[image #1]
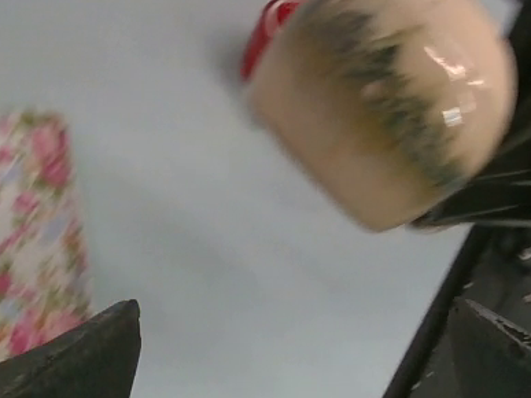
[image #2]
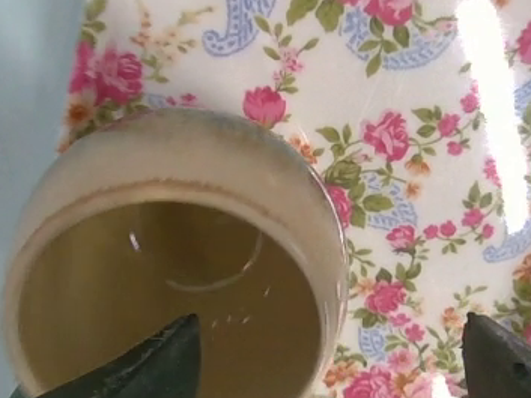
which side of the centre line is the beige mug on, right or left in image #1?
Right
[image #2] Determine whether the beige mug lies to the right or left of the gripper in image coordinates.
Left
